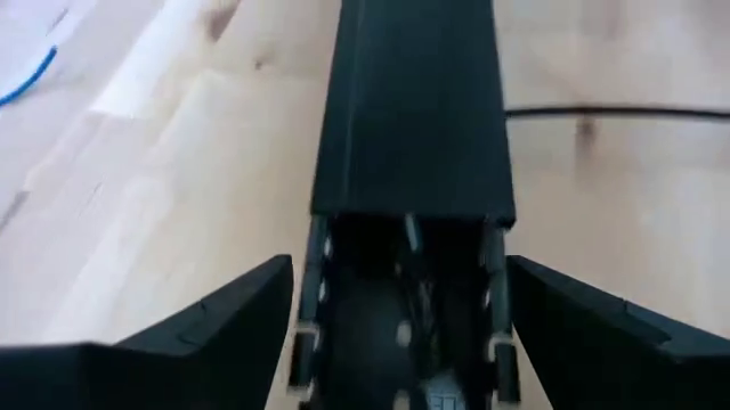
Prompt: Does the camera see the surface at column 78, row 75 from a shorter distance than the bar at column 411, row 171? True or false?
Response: False

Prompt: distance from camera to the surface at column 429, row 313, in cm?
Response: About 9.6 cm.

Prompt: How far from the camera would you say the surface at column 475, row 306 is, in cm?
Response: Looks like 9.6 cm.

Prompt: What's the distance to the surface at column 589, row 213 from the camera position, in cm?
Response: Depth: 13.7 cm.

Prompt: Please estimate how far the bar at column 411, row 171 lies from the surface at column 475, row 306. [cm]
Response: 3.9 cm or so.

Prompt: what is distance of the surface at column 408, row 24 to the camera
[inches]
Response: About 4.6 in from the camera.

